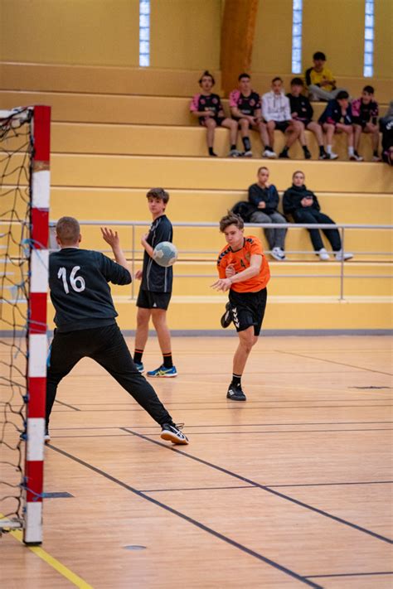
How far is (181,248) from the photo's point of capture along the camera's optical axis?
1525 cm

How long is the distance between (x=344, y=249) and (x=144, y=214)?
329cm

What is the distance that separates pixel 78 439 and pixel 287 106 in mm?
11671

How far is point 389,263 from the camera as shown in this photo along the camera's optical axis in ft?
51.3

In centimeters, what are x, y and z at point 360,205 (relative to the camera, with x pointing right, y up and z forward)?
(269, 146, 1642)

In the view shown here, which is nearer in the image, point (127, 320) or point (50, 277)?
point (50, 277)

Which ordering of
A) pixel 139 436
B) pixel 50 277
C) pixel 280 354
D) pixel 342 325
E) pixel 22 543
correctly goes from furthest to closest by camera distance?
pixel 342 325 > pixel 280 354 > pixel 139 436 > pixel 50 277 > pixel 22 543

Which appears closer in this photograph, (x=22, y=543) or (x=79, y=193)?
(x=22, y=543)

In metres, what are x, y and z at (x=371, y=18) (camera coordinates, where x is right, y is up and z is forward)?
(3.48, 5.48, 19.81)

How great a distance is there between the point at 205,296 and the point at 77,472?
8.91 metres

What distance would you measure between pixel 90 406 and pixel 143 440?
4.90 feet

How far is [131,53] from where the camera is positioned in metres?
18.8

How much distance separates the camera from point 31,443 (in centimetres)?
428

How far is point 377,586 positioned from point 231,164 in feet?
42.5

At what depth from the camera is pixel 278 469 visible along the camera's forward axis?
5.87 metres

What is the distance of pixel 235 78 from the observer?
60.0 ft

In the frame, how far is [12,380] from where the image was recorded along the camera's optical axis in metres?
9.33

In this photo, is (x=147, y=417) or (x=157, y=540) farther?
(x=147, y=417)

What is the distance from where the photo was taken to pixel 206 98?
1719 centimetres

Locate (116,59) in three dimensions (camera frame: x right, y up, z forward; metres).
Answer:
(-1.49, 4.40, 18.64)

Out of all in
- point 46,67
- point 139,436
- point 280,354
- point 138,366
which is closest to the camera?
point 139,436

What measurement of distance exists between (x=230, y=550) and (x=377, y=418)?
3658mm

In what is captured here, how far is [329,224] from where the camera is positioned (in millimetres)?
15641
